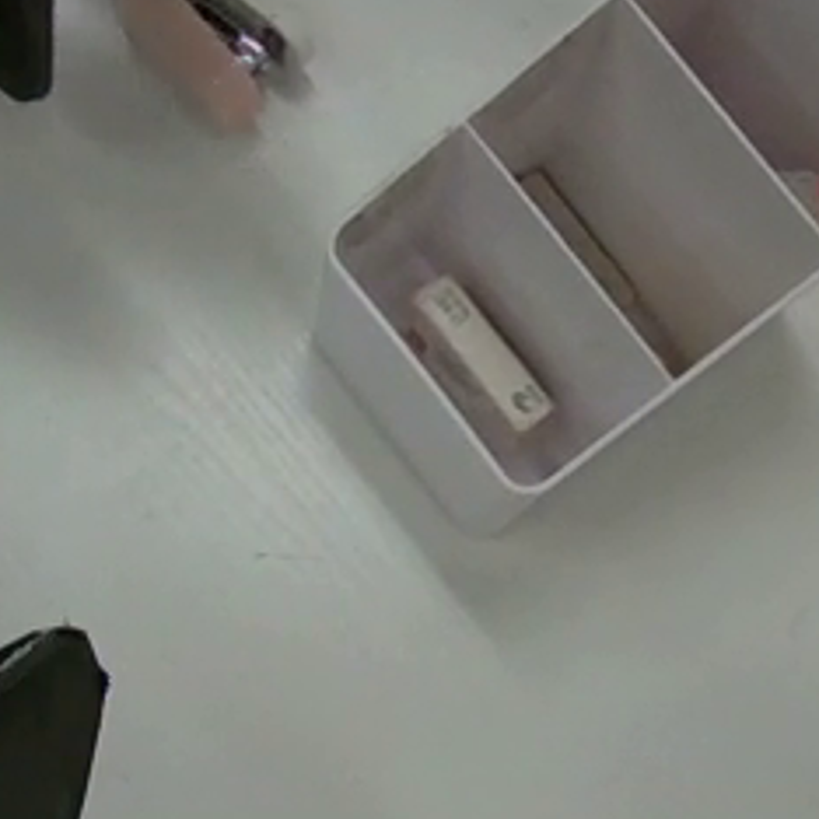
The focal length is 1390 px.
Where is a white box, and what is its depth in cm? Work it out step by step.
Position in the image: (404, 400)
Edges: (519, 73), (741, 344)
Apparent span = sqrt((741 - 519)^2 + (344 - 73)^2) = 350 px
True span ≈ 10.7 cm
Depth = focal length * true span / apparent span = 1390 * 10.7 / 350 = 42.5 cm
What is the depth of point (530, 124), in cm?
41.3
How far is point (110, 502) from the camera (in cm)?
42.0
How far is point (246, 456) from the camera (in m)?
0.432
